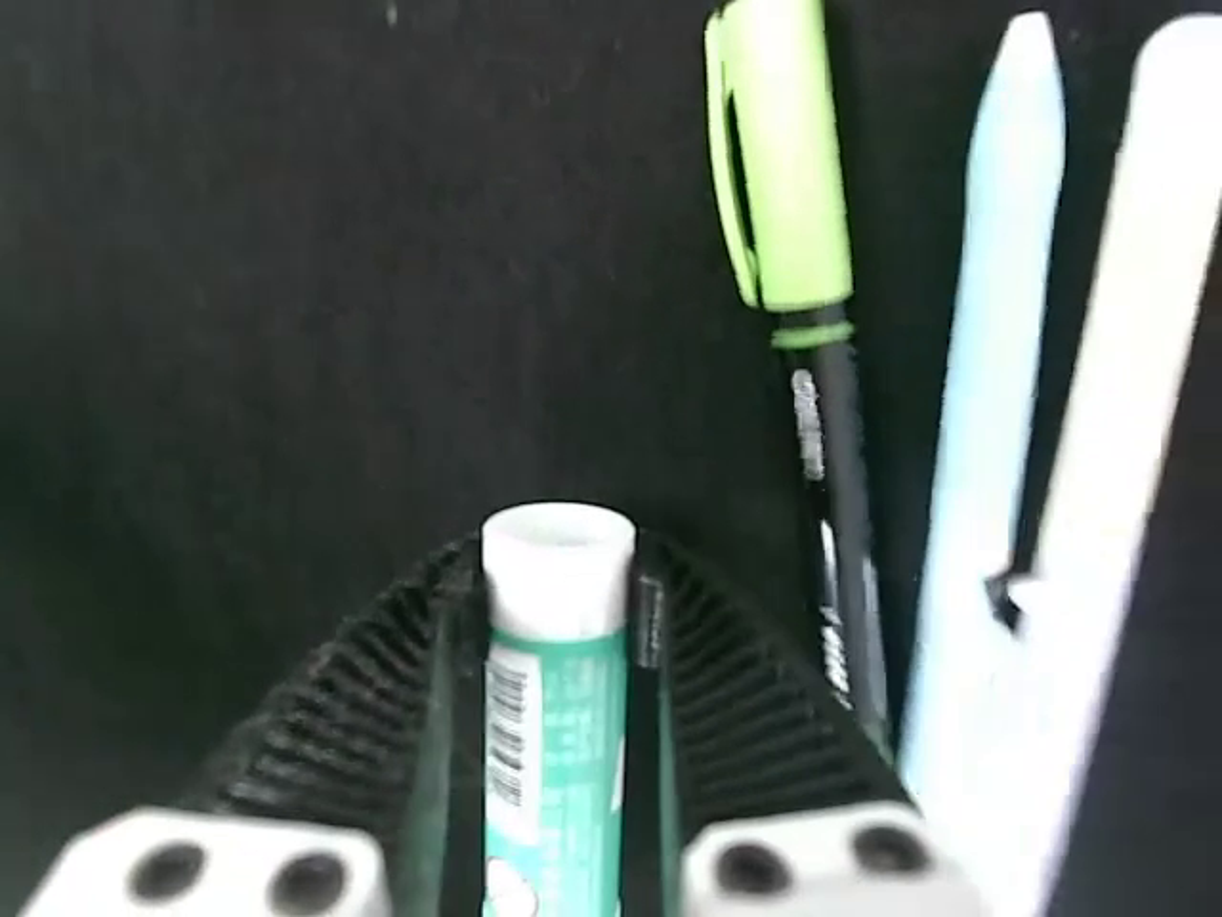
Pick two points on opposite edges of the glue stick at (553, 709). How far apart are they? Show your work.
True span ≈ 2.1 cm
Edges: (485, 709), (625, 709)
Apparent span = 625 - 485 = 140 px
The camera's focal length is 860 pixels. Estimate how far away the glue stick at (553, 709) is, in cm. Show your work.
Depth = focal length × true span / apparent span = 860 × 2.1 / 140 = 12.9 cm
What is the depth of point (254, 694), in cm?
16.2
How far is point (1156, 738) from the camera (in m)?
0.143
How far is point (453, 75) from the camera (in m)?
0.122
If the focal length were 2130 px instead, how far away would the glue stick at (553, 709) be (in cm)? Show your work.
Depth = focal length × true span / apparent span = 2130 × 2.1 / 140 = 31.9 cm
